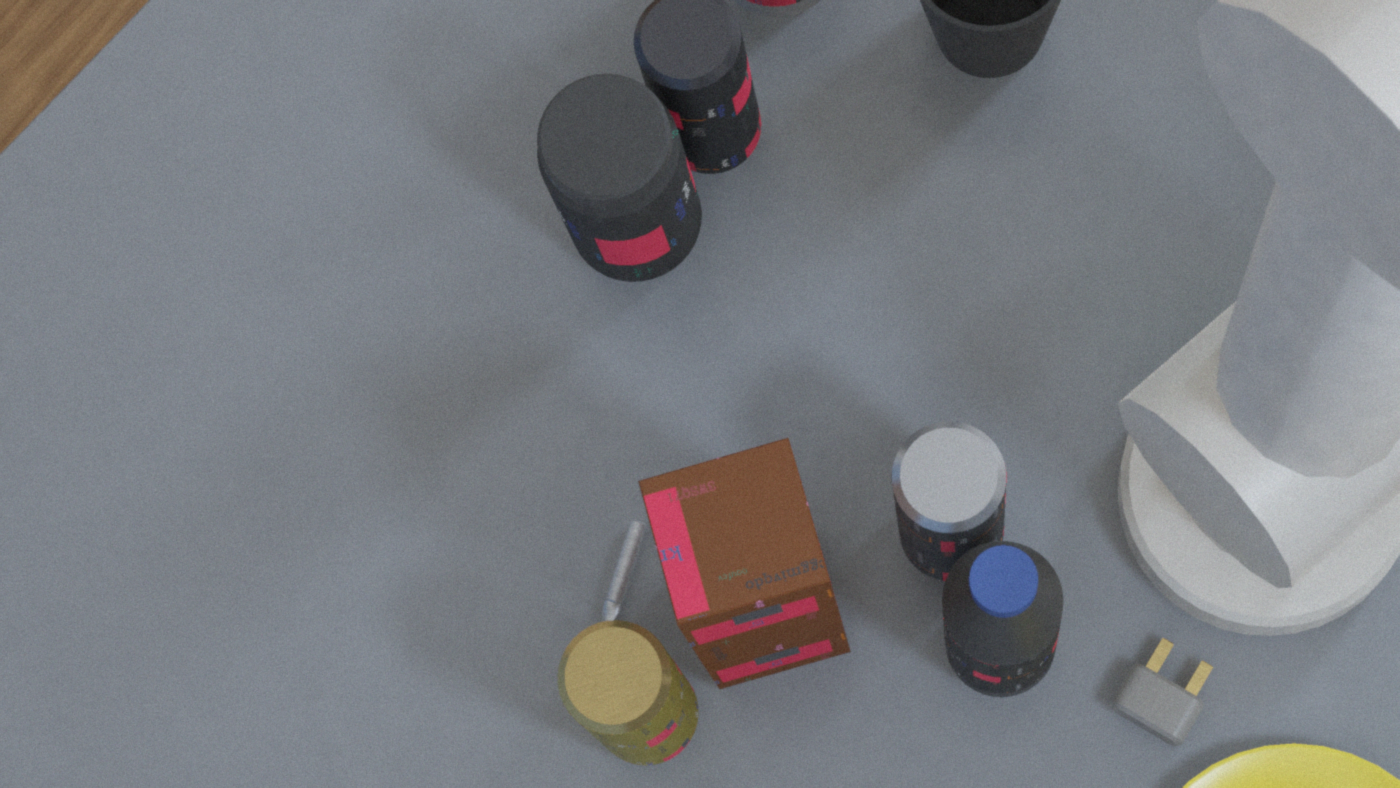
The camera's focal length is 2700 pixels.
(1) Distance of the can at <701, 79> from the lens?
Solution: About 4.3 feet from the camera.
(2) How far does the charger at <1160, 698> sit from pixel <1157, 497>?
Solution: 0.3 feet or so.
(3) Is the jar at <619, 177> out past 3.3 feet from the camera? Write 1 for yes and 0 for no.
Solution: 1
